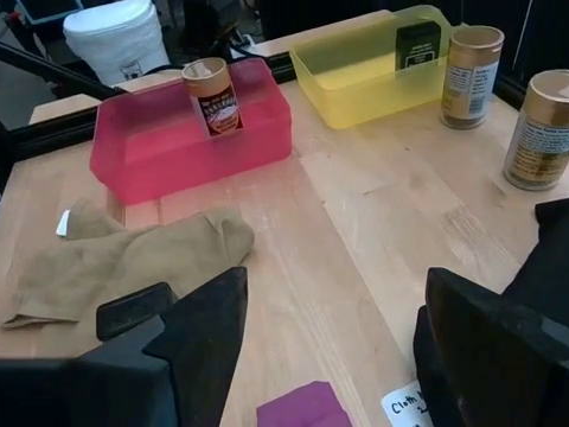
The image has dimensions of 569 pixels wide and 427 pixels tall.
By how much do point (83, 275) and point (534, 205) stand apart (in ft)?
1.564

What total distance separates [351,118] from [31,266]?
43.2cm

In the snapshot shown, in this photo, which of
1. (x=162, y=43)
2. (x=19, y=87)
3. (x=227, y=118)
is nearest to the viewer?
(x=227, y=118)

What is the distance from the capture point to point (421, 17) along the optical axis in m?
0.631

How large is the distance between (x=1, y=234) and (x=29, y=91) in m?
3.027

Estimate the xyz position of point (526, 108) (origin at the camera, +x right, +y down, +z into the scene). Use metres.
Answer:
(0.238, -0.103, 0.364)

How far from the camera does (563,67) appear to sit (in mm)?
1572

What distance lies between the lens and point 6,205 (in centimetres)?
55.5

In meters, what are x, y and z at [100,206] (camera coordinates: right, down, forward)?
(-0.242, -0.008, 0.516)

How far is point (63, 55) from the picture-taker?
7.172 feet

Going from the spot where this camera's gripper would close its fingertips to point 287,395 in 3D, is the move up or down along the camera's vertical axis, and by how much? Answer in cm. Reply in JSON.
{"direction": "down", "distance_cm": 11.8}

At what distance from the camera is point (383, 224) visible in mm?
412

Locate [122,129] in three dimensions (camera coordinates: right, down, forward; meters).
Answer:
(-0.251, -0.130, 0.610)

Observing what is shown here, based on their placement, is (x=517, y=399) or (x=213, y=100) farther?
(x=213, y=100)

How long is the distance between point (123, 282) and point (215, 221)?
0.104 metres

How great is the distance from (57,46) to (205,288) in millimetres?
2714

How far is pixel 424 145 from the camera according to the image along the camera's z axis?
49.0 centimetres

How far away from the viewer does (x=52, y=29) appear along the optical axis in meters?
2.211

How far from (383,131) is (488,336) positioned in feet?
1.588

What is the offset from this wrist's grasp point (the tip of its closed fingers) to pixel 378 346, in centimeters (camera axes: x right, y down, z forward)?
(6.5, 9.4, 21.3)

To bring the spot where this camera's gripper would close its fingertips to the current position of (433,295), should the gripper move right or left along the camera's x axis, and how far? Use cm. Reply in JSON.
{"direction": "right", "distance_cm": 2.3}

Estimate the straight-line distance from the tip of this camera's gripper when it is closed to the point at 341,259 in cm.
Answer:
28.7

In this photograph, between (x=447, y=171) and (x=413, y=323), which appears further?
(x=447, y=171)

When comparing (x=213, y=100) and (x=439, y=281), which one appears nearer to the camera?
(x=439, y=281)

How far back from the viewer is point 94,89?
610 millimetres

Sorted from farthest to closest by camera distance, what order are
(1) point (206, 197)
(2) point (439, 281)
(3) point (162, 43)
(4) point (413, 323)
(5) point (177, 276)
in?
(3) point (162, 43)
(1) point (206, 197)
(5) point (177, 276)
(4) point (413, 323)
(2) point (439, 281)

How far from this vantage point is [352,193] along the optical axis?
453 mm
